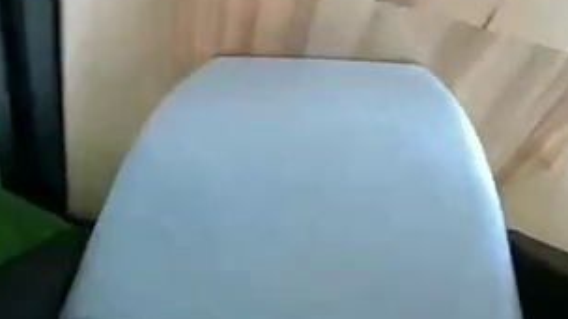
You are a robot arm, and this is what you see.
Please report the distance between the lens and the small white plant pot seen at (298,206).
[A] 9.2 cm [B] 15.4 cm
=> A
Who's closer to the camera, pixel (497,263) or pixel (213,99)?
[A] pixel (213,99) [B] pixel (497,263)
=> B
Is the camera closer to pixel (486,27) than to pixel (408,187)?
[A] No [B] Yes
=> A
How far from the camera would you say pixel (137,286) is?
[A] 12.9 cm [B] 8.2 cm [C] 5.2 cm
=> B
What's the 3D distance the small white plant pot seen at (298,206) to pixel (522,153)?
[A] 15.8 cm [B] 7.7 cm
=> B
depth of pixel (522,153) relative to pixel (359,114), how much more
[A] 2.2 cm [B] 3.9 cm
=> B
